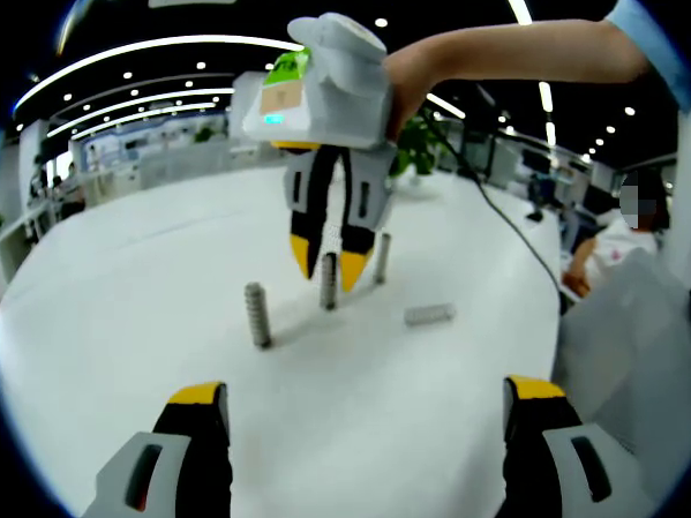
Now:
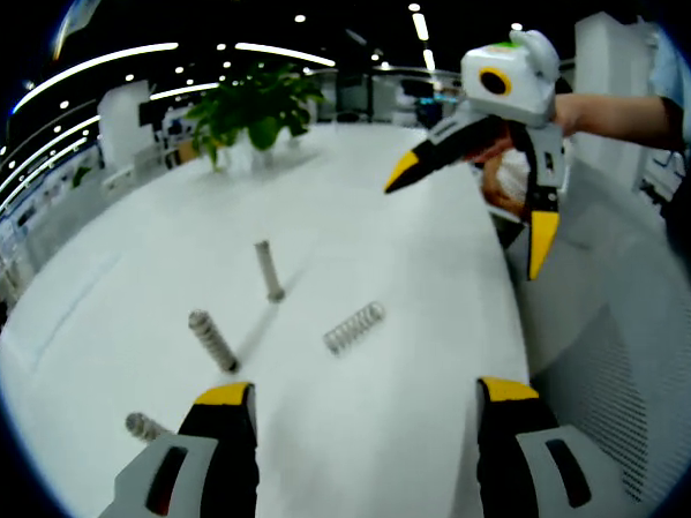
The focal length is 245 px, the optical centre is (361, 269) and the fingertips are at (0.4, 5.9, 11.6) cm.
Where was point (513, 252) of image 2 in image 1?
[566, 317]
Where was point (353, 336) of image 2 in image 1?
[427, 322]
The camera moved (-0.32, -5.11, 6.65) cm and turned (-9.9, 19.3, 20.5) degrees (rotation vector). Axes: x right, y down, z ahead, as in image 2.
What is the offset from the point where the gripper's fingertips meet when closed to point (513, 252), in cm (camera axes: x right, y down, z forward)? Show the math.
Match in image 1: (566, 317)
Lens distortion: too large to triangulate
Estimated depth: about 26.4 cm
Right of the camera: about 19.1 cm
Down from the camera: about -2.2 cm
From the fingertips = (right, down, depth) - fingertips = (19.1, -2.2, 26.4) - (0.4, 5.9, 11.6) = (18.7, -8.1, 14.8) cm
Between the fingers? no
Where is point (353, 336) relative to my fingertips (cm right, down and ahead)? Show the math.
Match in image 1: (427, 322)
Lens distortion: small
Corrected for the turn = (427, 322) rotated by (9.9, -19.3, -20.5) degrees = (350, 268)
Disparity in y = 268 - 336 = -68 px
Pixels from centre = 268 - 269 = -1 px
Depth = (focal length * move down - pixels from centre * move ahead) / disparity = (245 * (-5.11) - (-1) * 6.65) / (-68) = (-1251.95 - (-6.65)) / (-68) = -1245.3 / (-68) = 18.3 cm
Right of the camera = (x - centre x) * depth / focal length = (353 - 361) * 18.3 / 245 = -0.6 cm
Down from the camera = (y - centre y) * depth / focal length = (336 - 269) * 18.3 / 245 = 5.0 cm
From the fingertips = (right, down, depth) - fingertips = (-0.6, 5.0, 18.3) - (0.4, 5.9, 11.6) = (-1.0, -0.9, 6.7) cm
Between the fingers? no
